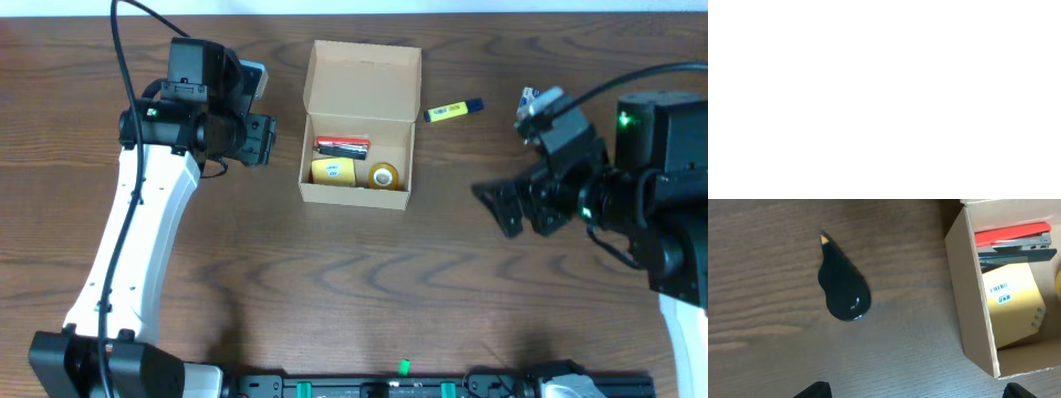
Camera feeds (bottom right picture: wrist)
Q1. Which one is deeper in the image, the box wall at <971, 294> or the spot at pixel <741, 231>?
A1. spot at pixel <741, 231>

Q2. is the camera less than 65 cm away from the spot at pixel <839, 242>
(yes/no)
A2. yes

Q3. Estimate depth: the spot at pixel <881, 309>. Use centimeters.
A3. 30.0

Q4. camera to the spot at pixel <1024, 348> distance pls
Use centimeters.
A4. 26.6

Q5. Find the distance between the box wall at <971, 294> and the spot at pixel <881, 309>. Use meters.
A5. 0.109

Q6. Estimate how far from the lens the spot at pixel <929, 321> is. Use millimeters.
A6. 296

